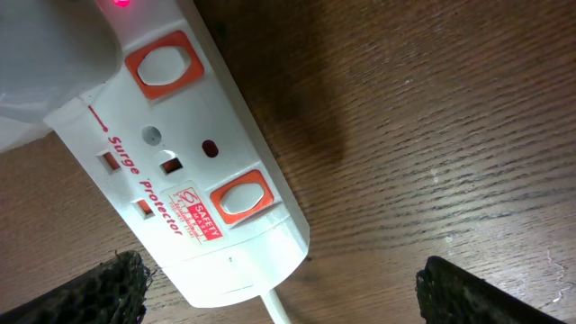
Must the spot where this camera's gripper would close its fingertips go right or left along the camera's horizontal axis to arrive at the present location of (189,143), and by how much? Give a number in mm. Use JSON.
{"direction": "left", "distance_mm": 34}

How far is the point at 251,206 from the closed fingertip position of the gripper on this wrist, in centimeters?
3.0

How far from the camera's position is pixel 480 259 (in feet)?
0.47

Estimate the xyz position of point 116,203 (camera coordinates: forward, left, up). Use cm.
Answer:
(11.9, 6.9, -1.8)

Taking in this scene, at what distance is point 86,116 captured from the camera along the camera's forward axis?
10.4 centimetres

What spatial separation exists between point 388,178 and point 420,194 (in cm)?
1.7

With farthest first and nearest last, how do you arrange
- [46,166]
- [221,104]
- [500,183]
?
[46,166] > [500,183] > [221,104]

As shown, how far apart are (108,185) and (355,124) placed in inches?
4.08

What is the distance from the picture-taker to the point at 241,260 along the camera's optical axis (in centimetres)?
12.4

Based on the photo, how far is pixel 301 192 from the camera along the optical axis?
0.452ft

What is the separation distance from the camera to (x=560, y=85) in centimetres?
10.9

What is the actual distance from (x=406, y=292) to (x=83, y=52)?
0.17 metres

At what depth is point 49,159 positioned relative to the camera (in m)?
0.14

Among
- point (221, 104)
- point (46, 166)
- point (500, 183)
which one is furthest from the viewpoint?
point (46, 166)

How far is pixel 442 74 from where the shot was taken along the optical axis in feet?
0.37

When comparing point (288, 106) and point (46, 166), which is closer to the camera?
point (288, 106)

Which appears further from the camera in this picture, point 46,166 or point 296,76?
point 46,166

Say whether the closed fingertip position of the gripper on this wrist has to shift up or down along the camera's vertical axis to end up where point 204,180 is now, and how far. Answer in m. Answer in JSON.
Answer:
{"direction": "up", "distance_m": 0.027}

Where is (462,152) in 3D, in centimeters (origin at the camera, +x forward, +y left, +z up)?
(12.3, -7.5, 0.4)

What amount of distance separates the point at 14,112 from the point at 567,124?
18.5 centimetres

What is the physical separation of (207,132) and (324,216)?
71 millimetres

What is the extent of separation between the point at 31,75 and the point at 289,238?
0.321ft

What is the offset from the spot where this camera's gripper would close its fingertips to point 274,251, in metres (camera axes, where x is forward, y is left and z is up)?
(0.029, 0.004, -0.003)

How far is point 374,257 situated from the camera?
0.15 meters

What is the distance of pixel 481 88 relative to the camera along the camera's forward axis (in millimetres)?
112

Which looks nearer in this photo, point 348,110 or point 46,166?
point 348,110

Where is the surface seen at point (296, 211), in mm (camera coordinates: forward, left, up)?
(128, -5, -22)
